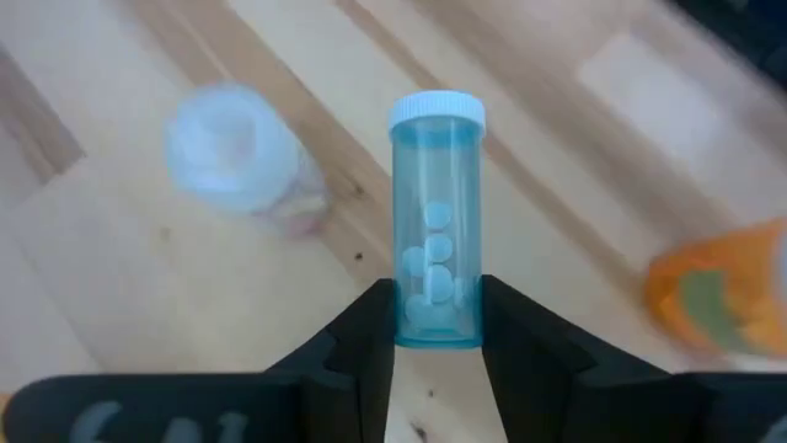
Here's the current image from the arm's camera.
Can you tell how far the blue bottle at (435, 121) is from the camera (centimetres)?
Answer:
Roughly 10.0cm.
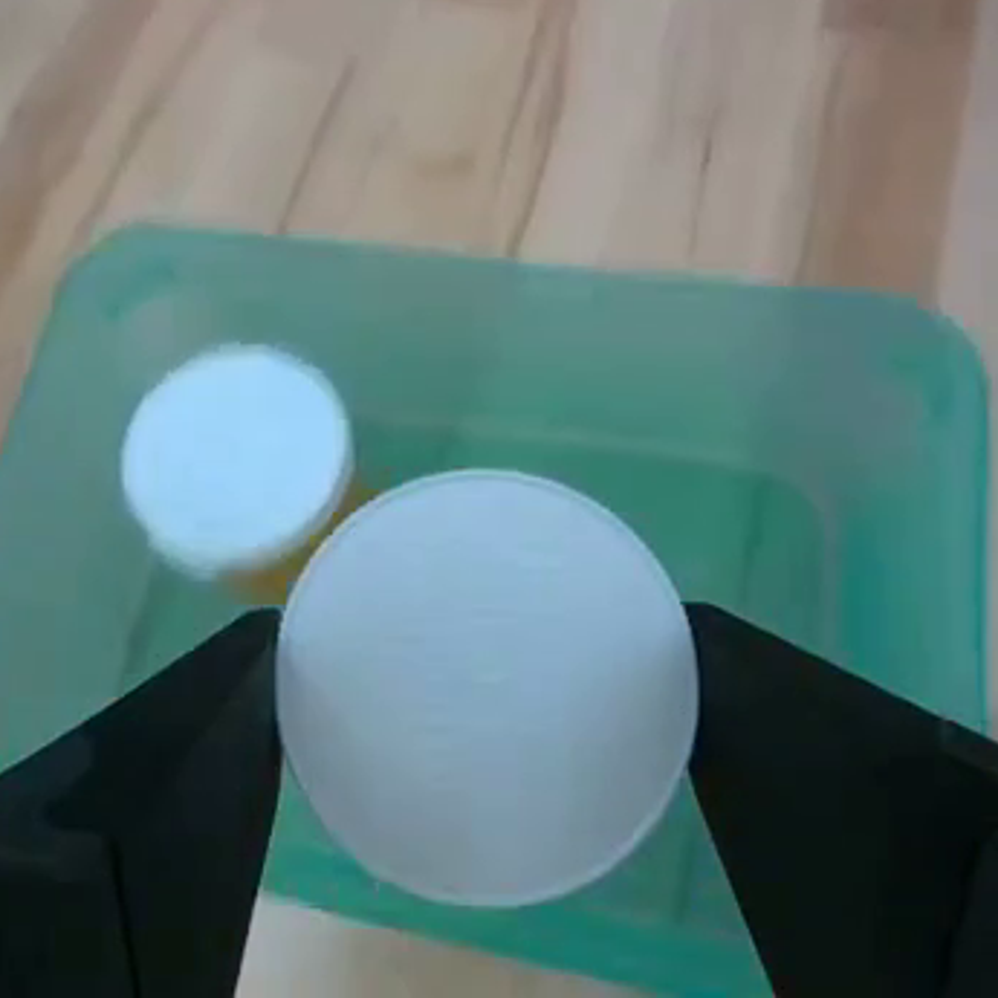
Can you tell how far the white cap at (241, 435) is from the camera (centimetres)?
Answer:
Roughly 18.3cm.
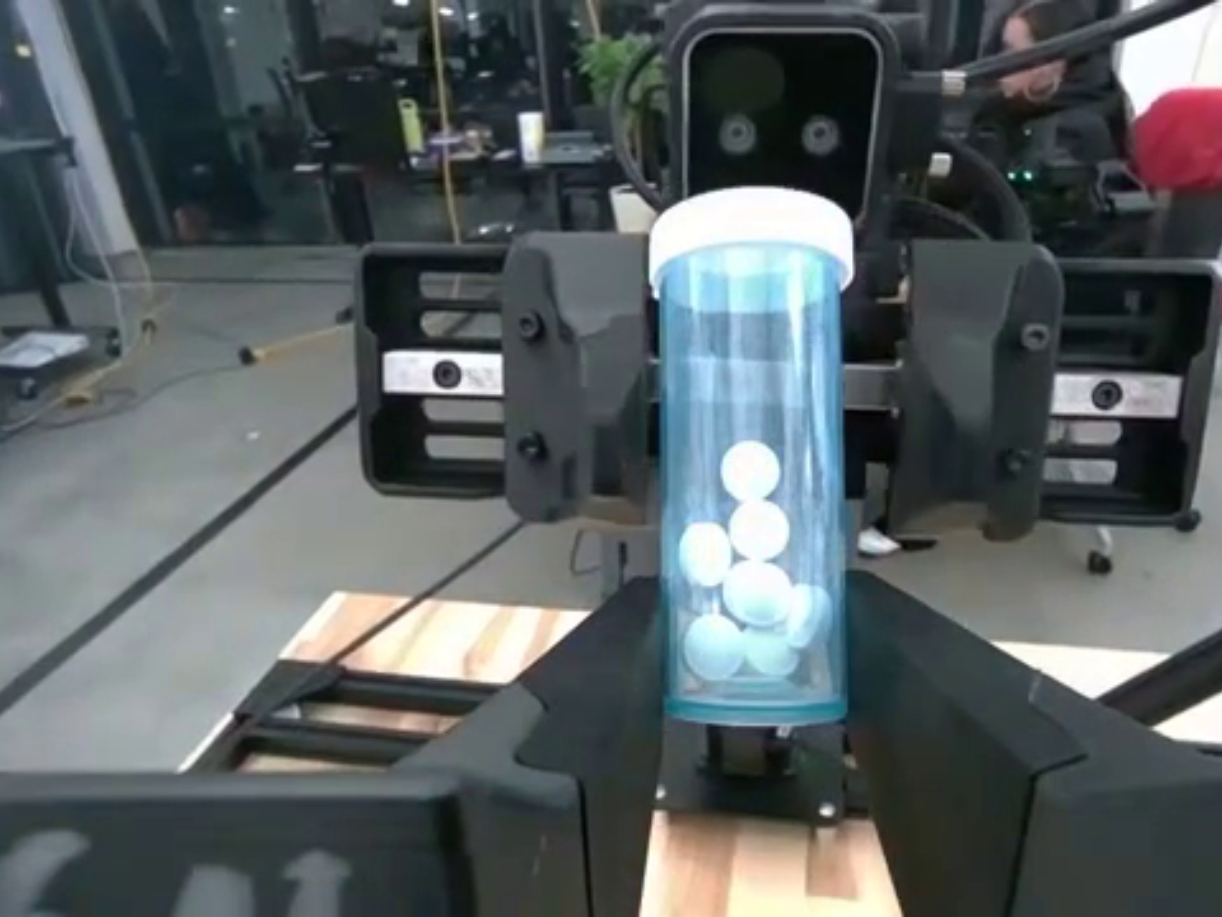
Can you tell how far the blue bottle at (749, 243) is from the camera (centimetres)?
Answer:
Roughly 10.5cm.
